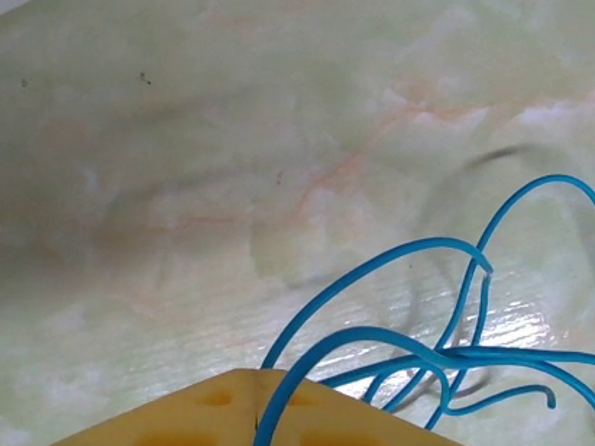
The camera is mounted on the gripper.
Q: Work out how far the surface at x=325, y=222 is from the camera's viewpoint. Use cm.
A: 15.3 centimetres
Q: Give the depth of the surface at x=429, y=223 relative to the camera. Use cm.
A: 16.0 centimetres
Q: Estimate depth: the surface at x=62, y=372. Use cm.
A: 14.4 centimetres
Q: Give the depth of the surface at x=495, y=123 relative to the camera. Use cm.
A: 16.0 centimetres
